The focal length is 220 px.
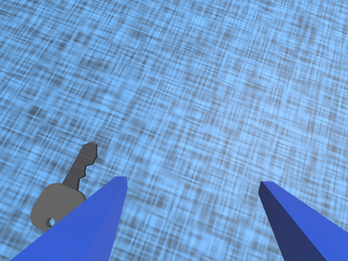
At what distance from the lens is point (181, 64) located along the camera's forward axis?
13.0 centimetres

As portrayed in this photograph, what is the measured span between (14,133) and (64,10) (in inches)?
3.20

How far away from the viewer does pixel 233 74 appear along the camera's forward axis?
131mm

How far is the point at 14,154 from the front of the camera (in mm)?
110

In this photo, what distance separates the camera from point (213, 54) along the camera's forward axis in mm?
133

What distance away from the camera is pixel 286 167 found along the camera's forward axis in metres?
0.118

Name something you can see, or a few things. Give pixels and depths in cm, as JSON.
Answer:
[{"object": "key", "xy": [64, 192], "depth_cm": 10.3}]

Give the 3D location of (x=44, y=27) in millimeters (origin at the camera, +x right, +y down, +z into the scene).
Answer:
(-78, -63, 131)

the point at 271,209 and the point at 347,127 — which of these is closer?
the point at 271,209

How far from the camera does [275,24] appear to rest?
0.468 ft

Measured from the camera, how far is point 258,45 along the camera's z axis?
0.450 ft

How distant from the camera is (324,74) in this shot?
0.135m

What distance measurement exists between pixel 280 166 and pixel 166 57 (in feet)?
0.296

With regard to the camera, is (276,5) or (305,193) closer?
(305,193)

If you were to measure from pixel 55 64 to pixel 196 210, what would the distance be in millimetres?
113

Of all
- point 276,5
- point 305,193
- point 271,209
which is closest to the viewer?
point 271,209

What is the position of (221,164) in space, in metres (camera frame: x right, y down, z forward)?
(0.025, 0.018, 0.116)

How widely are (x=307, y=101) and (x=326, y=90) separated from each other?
0.015m
